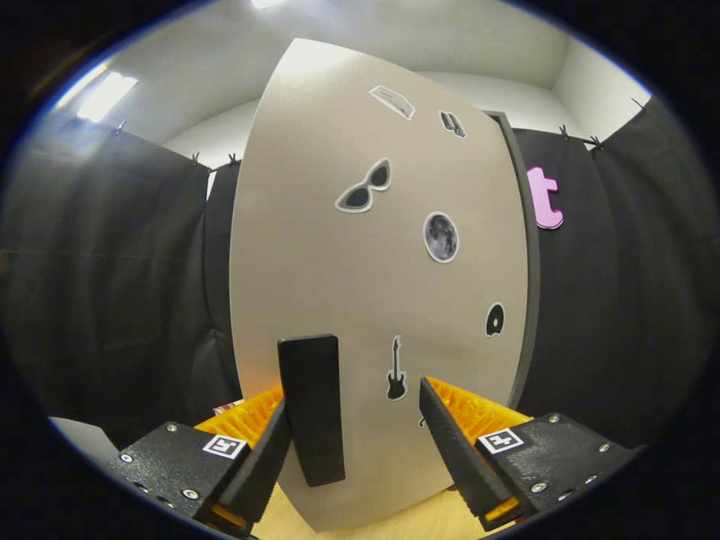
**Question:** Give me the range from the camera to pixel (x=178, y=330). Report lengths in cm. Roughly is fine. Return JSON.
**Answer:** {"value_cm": 85}

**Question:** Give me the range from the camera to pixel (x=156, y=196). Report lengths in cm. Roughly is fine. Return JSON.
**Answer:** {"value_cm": 82}

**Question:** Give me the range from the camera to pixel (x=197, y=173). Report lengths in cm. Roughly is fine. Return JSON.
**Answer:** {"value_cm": 104}

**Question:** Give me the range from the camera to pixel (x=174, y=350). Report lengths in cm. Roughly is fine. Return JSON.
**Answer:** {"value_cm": 80}

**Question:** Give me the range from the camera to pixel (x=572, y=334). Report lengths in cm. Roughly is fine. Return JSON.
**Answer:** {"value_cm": 65}

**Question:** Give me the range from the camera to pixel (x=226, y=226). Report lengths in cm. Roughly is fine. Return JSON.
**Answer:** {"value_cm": 106}

